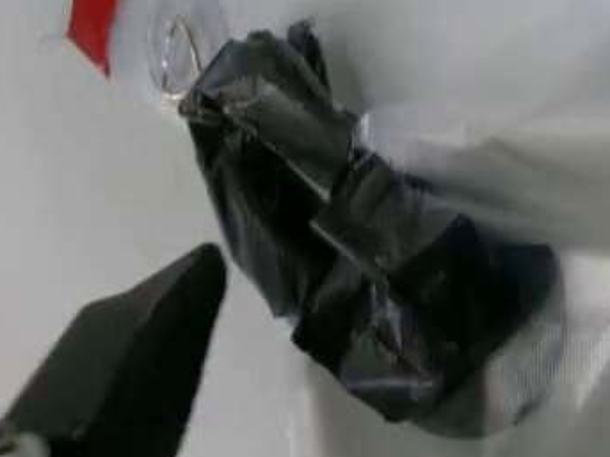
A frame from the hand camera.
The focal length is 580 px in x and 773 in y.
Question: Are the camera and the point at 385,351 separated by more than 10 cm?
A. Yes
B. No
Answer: A. Yes

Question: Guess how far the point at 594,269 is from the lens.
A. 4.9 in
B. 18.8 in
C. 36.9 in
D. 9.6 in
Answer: A. 4.9 in

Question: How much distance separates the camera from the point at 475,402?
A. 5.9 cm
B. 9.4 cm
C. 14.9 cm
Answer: C. 14.9 cm

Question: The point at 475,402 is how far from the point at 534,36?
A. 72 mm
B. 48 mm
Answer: A. 72 mm

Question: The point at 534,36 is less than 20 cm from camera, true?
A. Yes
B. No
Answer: A. Yes

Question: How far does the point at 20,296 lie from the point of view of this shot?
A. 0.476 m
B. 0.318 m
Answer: B. 0.318 m

